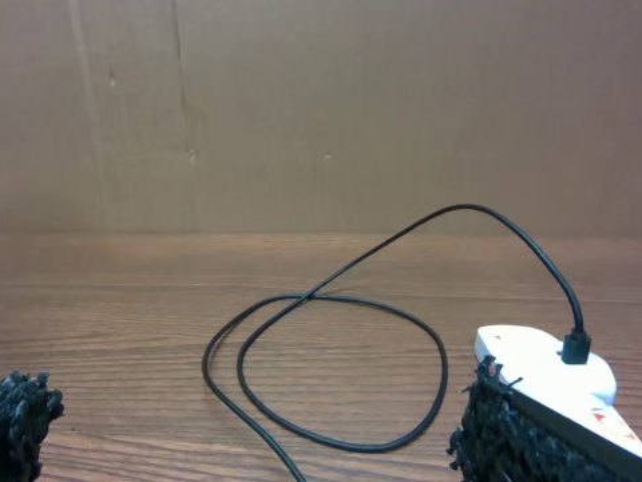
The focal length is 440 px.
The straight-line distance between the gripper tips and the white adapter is 0.271 m.
